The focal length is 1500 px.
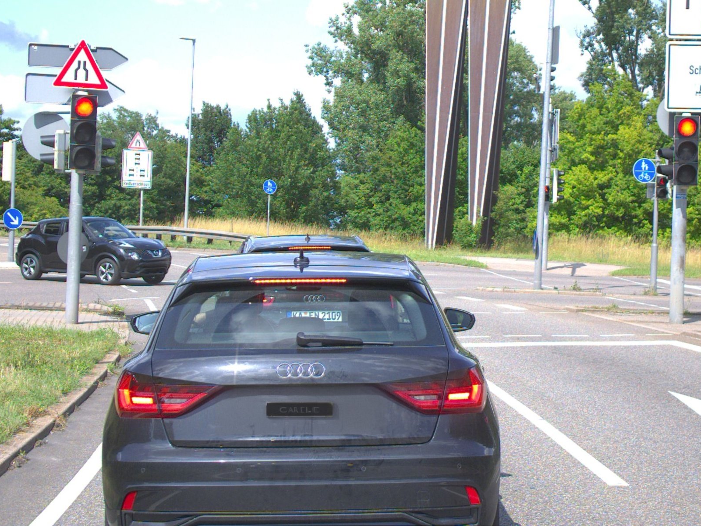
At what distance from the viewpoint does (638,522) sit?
7.89 metres

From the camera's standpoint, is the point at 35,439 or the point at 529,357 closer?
the point at 35,439

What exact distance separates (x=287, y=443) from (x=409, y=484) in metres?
0.52

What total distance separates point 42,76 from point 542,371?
1021cm

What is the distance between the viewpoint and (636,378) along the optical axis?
15.3 meters

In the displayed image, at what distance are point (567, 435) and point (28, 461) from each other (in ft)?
12.9

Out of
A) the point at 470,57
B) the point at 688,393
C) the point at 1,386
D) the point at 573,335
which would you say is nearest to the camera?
the point at 1,386

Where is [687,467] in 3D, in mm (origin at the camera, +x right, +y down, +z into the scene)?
(2192, 1324, 9749)

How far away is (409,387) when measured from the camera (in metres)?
6.14

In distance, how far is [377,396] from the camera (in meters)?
6.07

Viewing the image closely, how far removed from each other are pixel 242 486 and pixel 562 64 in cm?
3034

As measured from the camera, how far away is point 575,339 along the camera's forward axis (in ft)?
65.9

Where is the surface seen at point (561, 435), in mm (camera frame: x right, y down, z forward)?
(1555, 1271, 11087)

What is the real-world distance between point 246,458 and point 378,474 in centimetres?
54

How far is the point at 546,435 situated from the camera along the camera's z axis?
36.6ft

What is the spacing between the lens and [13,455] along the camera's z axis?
973 centimetres

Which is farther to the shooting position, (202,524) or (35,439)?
(35,439)

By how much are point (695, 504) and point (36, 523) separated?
3.61 m

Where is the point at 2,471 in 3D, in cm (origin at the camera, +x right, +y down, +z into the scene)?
(-210, 125, 909)

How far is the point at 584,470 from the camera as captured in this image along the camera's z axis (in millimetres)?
9529

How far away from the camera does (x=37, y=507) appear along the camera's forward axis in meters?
8.25

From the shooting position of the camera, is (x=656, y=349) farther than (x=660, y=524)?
Yes

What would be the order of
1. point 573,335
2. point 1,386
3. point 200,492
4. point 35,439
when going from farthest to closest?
1. point 573,335
2. point 1,386
3. point 35,439
4. point 200,492
